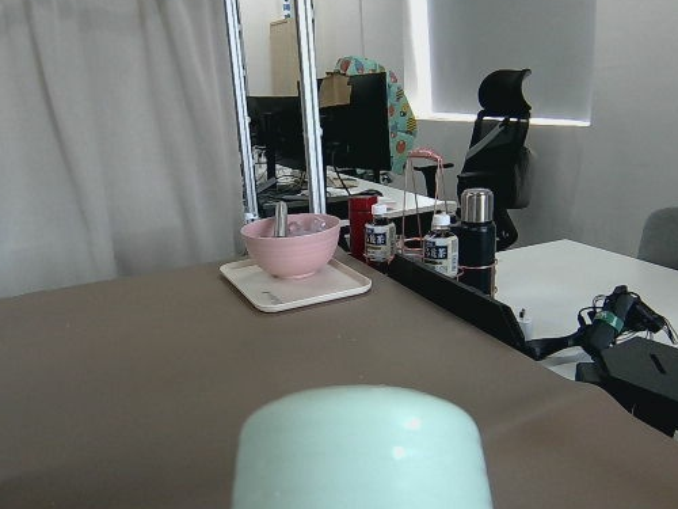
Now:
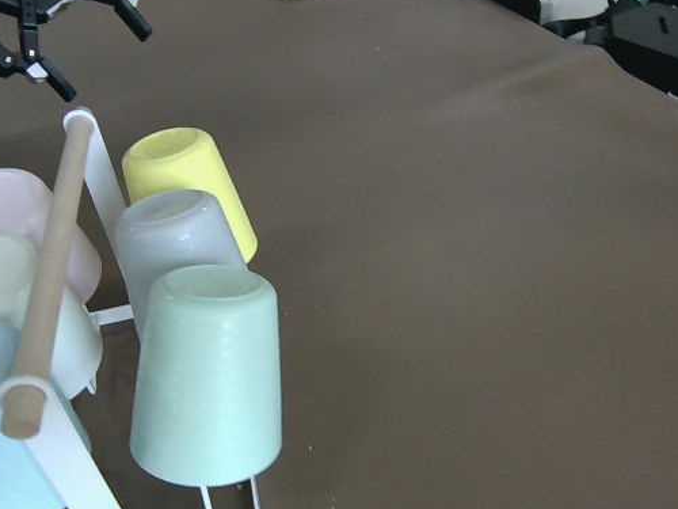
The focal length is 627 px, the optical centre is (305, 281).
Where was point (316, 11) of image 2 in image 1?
[293, 329]
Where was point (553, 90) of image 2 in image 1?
[562, 438]
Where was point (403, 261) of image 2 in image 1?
out of view
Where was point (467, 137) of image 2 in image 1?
hidden
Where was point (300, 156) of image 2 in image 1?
out of view
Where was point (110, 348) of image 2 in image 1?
out of view
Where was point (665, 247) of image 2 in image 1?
out of view
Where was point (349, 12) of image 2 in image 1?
[327, 332]
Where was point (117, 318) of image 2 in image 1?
out of view
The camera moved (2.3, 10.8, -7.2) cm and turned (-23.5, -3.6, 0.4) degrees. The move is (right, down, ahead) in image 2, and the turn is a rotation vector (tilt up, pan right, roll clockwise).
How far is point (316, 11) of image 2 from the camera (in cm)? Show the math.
Match in image 1: (293, 329)
Lens distortion: small
With the camera's turn undone = (293, 329) rotated by (23.5, 3.6, -0.4) degrees = (333, 63)
Shift in y = 63 - 11 = 52 px
Pixels from centre = 63 - 281 = -218 px
Depth = (focal length × move down - pixels from centre × move ahead) / shift = (627 × 10.8 - (-218) × (-7.2)) / 52 = (6771.6 - 1569.6) / 52 = 5202 / 52 = 100.0 cm
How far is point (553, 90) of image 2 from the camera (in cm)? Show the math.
Match in image 1: (562, 438)
Lens distortion: small
With the camera's turn undone = (562, 438) rotated by (23.5, 3.6, -0.4) degrees = (605, 175)
Shift in y = 175 - 90 = 85 px
Pixels from centre = 175 - 281 = -106 px
Depth = (focal length × move down - pixels from centre × move ahead) / shift = (627 × 10.8 - (-106) × (-7.2)) / 85 = (6771.6 - 763.2) / 85 = 6008.4 / 85 = 70.7 cm
